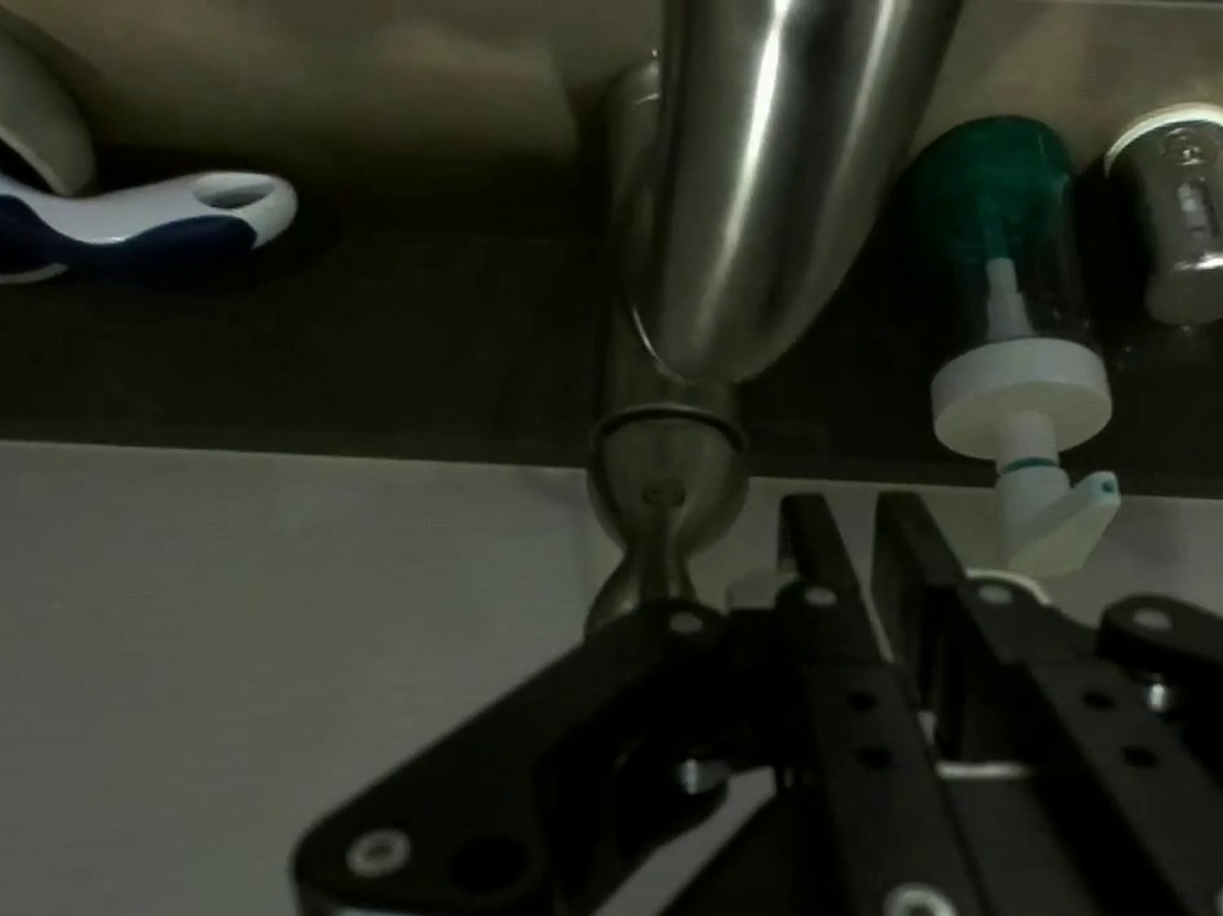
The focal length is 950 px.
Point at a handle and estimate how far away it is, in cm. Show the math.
Location: (197, 218)
Edges: (127, 267), (128, 189)
Size in the image = √((128 − 127)² + (267 − 189)²) = 78 px
True size ≈ 2.8 cm
Distance = focal length × true size / size in the image = 950 × 2.8 / 78 = 34.1 cm
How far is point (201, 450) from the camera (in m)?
0.40
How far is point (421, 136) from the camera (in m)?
0.37
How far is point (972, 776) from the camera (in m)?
0.10
